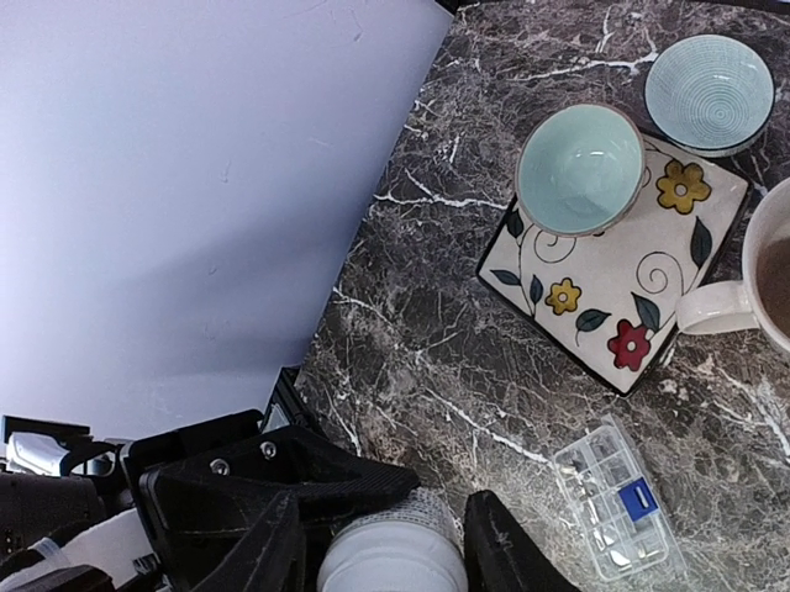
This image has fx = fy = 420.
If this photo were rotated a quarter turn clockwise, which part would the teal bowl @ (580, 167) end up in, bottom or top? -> Bottom
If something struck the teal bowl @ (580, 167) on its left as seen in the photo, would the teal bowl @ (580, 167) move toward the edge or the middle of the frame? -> The edge
